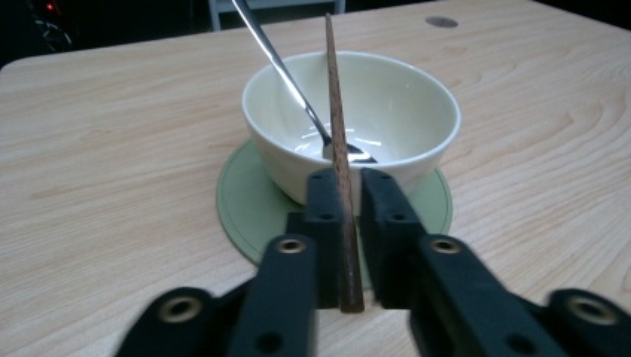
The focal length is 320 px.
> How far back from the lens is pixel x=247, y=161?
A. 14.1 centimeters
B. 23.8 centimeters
B
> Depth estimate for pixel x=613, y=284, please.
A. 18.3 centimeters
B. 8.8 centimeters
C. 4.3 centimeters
A
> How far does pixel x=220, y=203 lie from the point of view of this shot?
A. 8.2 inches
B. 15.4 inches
A
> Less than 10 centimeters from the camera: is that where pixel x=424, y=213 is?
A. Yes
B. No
B
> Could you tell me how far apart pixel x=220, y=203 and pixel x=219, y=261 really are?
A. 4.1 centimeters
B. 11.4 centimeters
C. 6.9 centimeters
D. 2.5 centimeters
A
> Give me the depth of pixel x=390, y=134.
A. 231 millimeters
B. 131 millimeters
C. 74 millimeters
A
